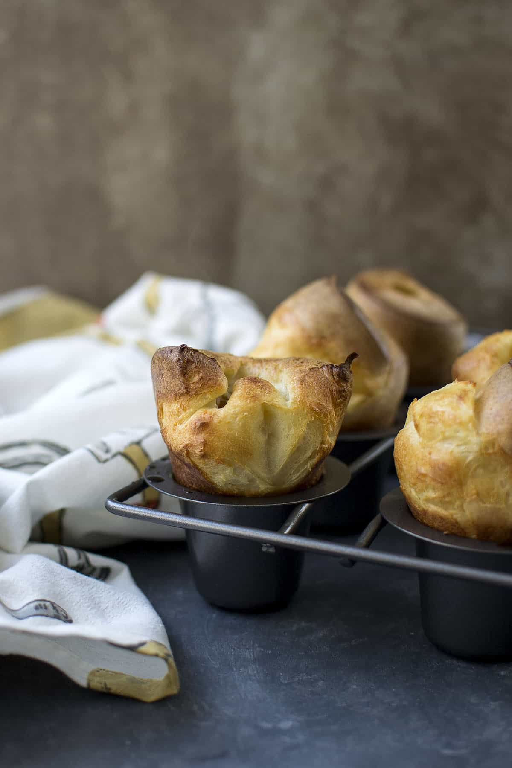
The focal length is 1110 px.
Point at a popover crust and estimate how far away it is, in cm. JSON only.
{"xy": [248, 418], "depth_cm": 44.9}
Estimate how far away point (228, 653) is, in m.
0.45
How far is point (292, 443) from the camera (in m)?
0.45
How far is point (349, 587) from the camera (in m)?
0.50
